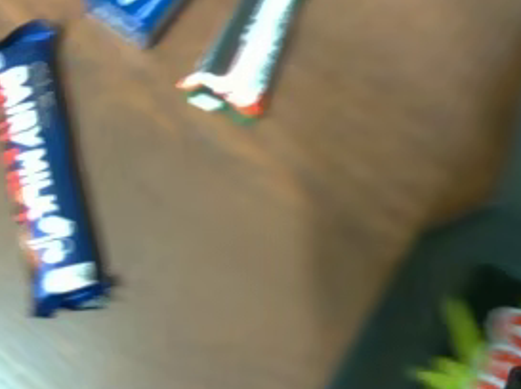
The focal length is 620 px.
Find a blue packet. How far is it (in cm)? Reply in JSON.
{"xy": [18, 61], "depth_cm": 29.6}
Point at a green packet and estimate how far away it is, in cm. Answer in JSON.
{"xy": [226, 84], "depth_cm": 30.0}
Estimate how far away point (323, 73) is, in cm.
31.7
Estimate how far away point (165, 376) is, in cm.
28.4
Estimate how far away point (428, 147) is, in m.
0.309
